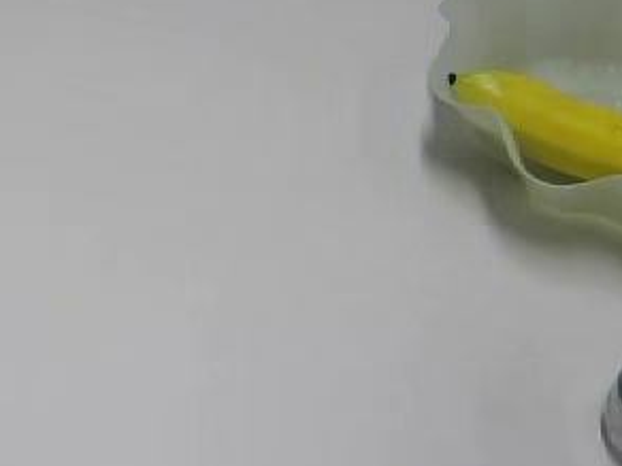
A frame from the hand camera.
What distance is the spot at pixel (x=24, y=452) from the camera at (centimeters)? Tell me briefly.
About 39.5 centimetres from the camera.

The spot at pixel (x=574, y=347) vs the spot at pixel (x=135, y=415), which is nearer the lens? Tell me briefly.
Closer: the spot at pixel (x=135, y=415)

How much is the distance from the spot at pixel (x=175, y=307) to the spot at pixel (x=574, y=347) (centimeters)? Answer in a sentence.
My estimate is 17.7 centimetres.

I'm trying to figure out if the spot at pixel (x=499, y=281) or the spot at pixel (x=105, y=460) is closer to the camera. Which? Answer in a sentence.
The spot at pixel (x=105, y=460) is closest.

How far apart are the spot at pixel (x=135, y=415) and the spot at pixel (x=578, y=464) in real space, point to point (centimeters)? Tell me briefly.
roughly 17.9 centimetres

distance from camera to the spot at pixel (x=578, y=464) (centimeters)? Tell me briefly.
Depth: 43.4 centimetres.

Find the distance between the spot at pixel (x=175, y=307) and the camera. Answer in centimeters. Tell me briefly.
Roughly 46.1 centimetres from the viewpoint.

how far apart the spot at pixel (x=24, y=452) and the spot at pixel (x=105, y=460)
Answer in centimeters. Tell me briefly.
approx 3.2 centimetres

